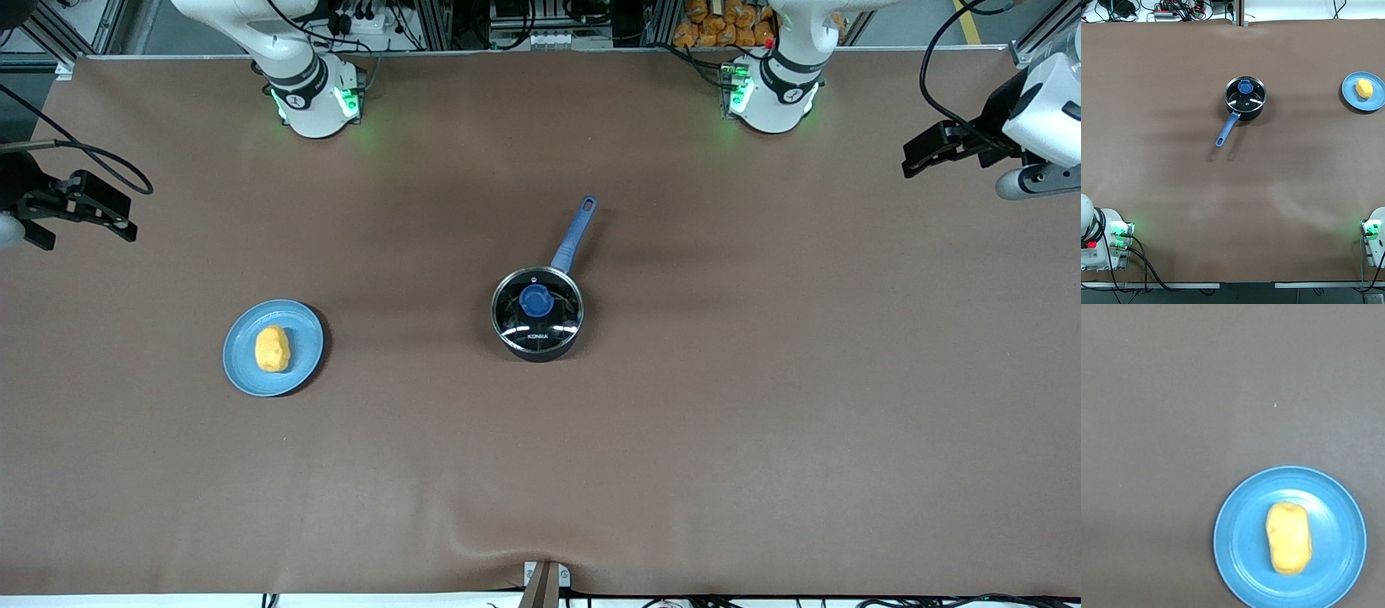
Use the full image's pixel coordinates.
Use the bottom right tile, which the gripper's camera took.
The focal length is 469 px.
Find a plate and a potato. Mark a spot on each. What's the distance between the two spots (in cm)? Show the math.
Plate: pixel (1244, 578), depth: about 61.9 cm
Potato: pixel (1288, 537), depth: about 57.5 cm
Difference in the image plane: about 8.1 cm
Depth difference = 61.9 - 57.5 = 4.4 cm
Straight-line distance = sqrt(difference in the image plane^2 + depth difference^2) = sqrt(8.1^2 + 4.4^2) = 9.2 cm
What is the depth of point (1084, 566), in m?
0.626
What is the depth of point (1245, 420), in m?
0.612
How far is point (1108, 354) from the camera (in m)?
0.602
